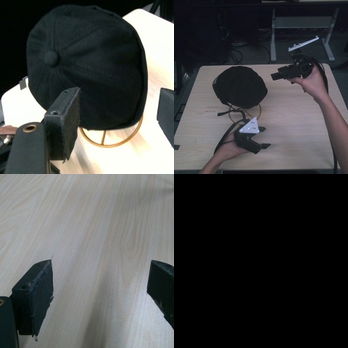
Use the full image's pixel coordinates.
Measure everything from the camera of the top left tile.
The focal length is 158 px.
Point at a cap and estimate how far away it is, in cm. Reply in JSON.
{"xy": [88, 68], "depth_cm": 17.0}
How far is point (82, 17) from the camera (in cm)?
18.9
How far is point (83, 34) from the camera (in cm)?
17.3
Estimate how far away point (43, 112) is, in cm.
44.6
